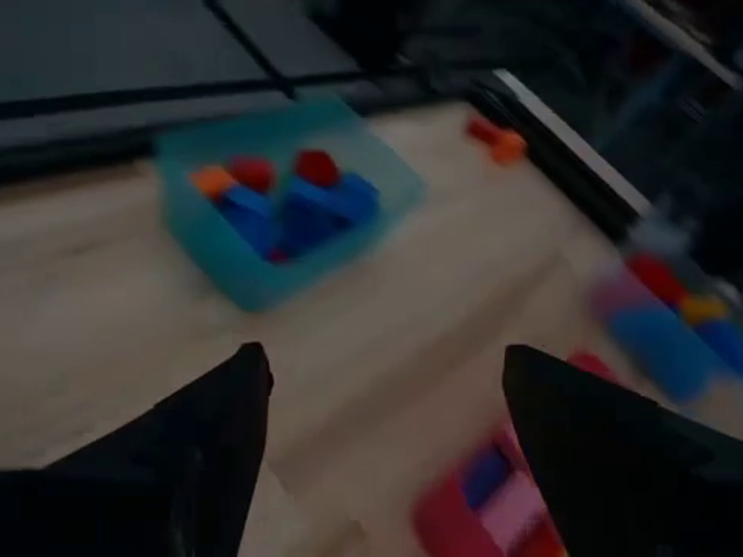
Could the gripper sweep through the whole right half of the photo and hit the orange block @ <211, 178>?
no
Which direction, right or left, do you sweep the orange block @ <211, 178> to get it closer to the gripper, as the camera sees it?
right
